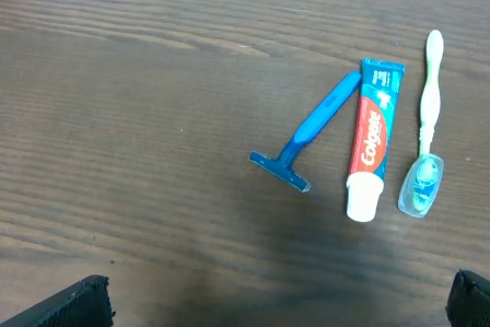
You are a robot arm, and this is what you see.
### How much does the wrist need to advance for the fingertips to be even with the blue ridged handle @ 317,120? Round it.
16 centimeters.

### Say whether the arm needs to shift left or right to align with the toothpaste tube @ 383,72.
Right.

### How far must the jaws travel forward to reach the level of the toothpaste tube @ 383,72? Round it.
21 centimeters.

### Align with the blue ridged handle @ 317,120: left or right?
Right.

